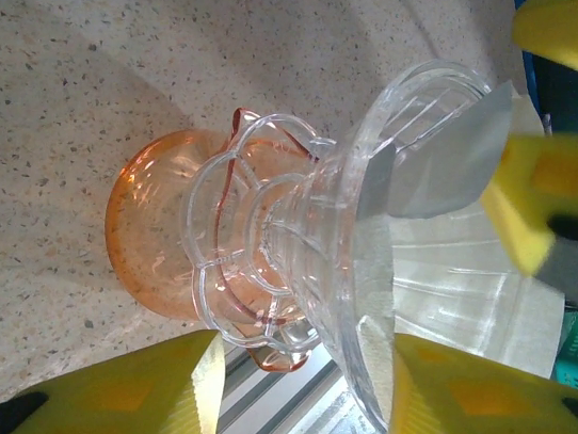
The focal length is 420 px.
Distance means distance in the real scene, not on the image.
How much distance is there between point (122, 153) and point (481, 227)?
6.84 inches

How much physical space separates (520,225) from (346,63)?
0.262 metres

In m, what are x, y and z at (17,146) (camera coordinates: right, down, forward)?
(-0.122, -0.032, 0.186)

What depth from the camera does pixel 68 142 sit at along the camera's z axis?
0.653ft

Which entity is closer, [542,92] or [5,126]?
[5,126]

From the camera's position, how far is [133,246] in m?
0.219

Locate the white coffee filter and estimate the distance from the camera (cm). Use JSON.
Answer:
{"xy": [456, 287], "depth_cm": 14.1}

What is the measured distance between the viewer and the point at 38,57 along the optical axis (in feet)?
0.620

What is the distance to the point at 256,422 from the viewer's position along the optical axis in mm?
280

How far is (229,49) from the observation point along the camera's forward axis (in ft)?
0.832

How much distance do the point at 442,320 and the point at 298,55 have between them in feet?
0.707

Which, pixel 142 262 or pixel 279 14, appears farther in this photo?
pixel 279 14

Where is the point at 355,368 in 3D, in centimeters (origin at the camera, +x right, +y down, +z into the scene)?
(1.4, 3.1, 8.5)

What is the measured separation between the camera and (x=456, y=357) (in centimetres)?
7.6

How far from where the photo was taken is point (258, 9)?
10.48 inches

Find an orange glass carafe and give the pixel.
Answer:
(153,235)

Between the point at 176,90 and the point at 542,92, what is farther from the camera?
the point at 542,92

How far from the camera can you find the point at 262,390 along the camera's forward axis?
0.925 feet

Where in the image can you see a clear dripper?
[306,255]

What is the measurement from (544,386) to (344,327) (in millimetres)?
35
